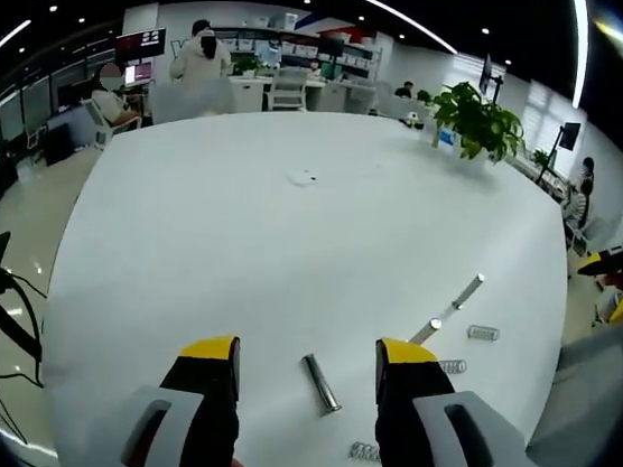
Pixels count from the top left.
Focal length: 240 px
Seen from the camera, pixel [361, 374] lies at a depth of 7.6 inches.
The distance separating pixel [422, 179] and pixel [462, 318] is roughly 16.8 inches.
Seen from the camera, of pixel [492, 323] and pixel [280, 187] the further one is pixel [280, 187].
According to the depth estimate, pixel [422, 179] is 22.7 inches from the camera.
